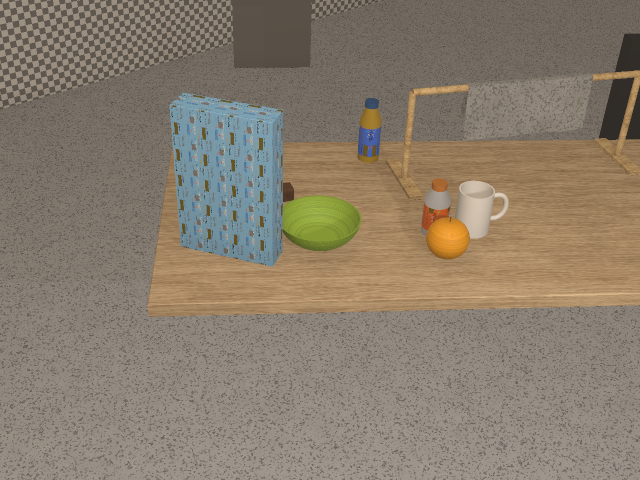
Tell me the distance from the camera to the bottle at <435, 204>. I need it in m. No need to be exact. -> 1.6 m.
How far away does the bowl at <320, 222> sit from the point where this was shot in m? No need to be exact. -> 1.7 m.
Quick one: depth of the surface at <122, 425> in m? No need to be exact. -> 2.3 m.
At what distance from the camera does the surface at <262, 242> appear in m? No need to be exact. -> 1.5 m.
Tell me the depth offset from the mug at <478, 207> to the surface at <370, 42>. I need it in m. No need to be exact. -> 3.0 m.
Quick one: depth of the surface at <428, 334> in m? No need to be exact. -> 2.6 m.
